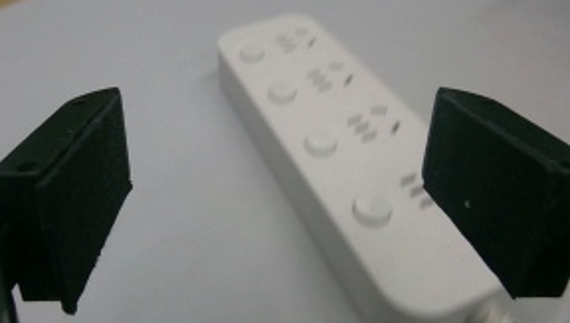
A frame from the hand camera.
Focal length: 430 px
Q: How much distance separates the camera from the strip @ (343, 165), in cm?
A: Approx. 19.3 centimetres.
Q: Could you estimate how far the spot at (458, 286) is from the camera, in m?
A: Approx. 0.155 metres.
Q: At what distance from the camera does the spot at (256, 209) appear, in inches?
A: Approx. 8.4 inches.
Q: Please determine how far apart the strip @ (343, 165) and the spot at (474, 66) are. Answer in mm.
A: Approx. 154 millimetres.
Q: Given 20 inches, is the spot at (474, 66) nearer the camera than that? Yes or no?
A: Yes.
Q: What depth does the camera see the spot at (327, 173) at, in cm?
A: Approx. 18.9 centimetres.
